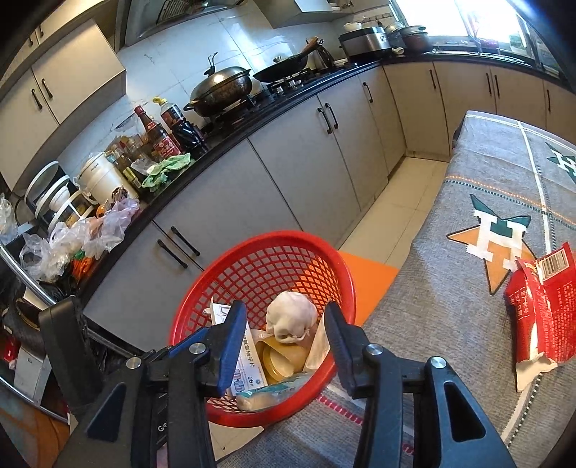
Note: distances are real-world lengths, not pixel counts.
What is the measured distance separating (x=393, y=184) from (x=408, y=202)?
0.706 feet

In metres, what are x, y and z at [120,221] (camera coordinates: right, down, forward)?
(-0.439, -0.071, 0.469)

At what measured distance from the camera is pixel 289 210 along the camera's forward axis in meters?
0.850

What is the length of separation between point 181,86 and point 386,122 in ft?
3.964

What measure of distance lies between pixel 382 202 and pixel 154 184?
119.1 cm

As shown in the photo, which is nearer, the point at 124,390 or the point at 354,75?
the point at 124,390

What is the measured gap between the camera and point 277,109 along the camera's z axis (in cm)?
67.1

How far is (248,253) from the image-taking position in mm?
271

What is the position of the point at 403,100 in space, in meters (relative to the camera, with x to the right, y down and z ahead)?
(0.791, -0.979, 1.055)

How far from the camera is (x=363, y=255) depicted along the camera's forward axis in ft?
3.456

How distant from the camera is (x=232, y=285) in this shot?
0.287 m

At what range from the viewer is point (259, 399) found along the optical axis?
152 mm

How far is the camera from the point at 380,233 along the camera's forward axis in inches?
42.80

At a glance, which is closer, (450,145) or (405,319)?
(405,319)

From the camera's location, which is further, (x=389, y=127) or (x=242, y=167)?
(x=389, y=127)

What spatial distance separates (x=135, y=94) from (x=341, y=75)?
101.3cm

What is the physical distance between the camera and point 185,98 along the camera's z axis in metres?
0.872

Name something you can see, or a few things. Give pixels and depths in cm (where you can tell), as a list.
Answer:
- red wrapper (540, 306)
- lid (279, 360): 25.2 cm
- basket (288, 241): 24.4 cm
- wad (291, 317): 22.8 cm
- tablecloth (449, 324): 10.9 cm
- box (248, 364): 22.7 cm
